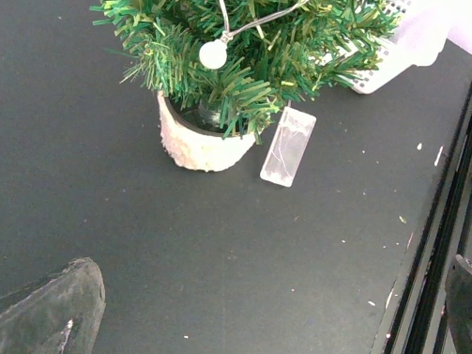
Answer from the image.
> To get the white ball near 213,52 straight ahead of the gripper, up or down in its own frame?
up
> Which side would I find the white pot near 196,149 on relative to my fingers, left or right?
left
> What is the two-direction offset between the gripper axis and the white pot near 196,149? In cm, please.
left 7.2 cm, then down 6.6 cm
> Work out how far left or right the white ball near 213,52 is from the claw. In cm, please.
left 3.6 cm
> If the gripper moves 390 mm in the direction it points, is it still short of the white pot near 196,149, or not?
no
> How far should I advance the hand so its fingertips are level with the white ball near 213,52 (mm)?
137 mm
